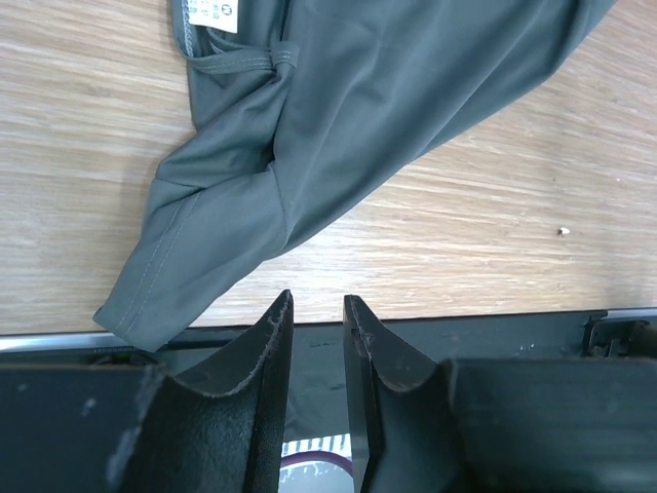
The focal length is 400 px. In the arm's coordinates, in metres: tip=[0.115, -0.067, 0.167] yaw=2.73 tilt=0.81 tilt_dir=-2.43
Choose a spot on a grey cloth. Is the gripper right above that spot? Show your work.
Grey cloth: pixel (326, 92)
Where the gripper would land: (241, 247)
Gap right in the image ≈ 0.070 m
Gap up in the image ≈ 0.106 m
Image right, in the arm's axes = (cos(yaw), sin(yaw)) = (cos(2.73), sin(2.73)) = (-0.916, 0.400)
Image up, in the arm's axes = (-sin(yaw), cos(yaw)) = (-0.400, -0.916)
Move = gap right * image right + gap up * image up = 0.070 * (-0.916, 0.400) + 0.106 * (-0.400, -0.916) = (-0.107, -0.069) m
Target = tip + move = (0.115, -0.067) + (-0.107, -0.069) = (0.008, -0.136) m
Length of the move = sqrt((-0.107)^2 + (-0.069)^2) = 0.127 m
Lined up (within 0.02 m)? 0.127 >= 0.02, so no
